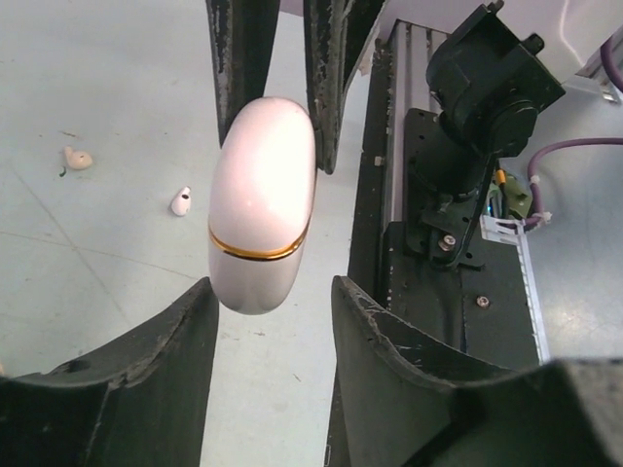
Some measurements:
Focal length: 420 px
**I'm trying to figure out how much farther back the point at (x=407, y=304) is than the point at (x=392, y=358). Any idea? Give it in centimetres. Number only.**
25.3

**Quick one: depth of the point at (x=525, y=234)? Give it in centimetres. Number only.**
40.7

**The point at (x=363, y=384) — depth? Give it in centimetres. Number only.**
9.3

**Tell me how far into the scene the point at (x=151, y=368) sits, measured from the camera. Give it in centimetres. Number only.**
7.5

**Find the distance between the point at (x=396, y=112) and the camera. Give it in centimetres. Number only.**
48.0

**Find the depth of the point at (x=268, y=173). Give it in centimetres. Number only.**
8.8

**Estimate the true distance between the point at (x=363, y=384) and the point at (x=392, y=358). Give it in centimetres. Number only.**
1.7

